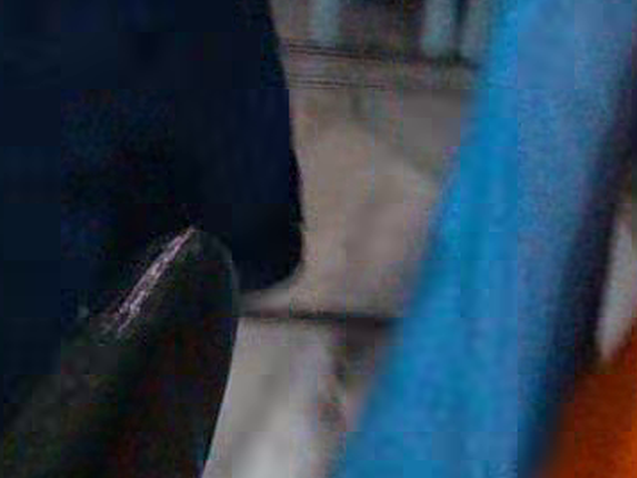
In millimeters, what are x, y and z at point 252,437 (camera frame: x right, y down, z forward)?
(-78, 239, 876)

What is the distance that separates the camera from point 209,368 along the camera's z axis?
9.2 centimetres

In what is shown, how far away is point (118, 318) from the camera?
7.7cm

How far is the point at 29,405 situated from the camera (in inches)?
2.63

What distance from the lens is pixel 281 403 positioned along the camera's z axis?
0.908m

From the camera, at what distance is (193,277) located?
0.088 metres

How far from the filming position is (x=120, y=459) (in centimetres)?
6.6

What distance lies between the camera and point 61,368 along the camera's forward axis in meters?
0.070

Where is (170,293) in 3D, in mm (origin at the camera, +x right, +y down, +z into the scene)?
(-16, 6, 83)

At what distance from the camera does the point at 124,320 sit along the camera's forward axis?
76mm

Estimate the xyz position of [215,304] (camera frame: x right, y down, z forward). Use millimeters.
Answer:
(-13, 8, 93)

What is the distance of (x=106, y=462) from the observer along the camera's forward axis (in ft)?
0.209
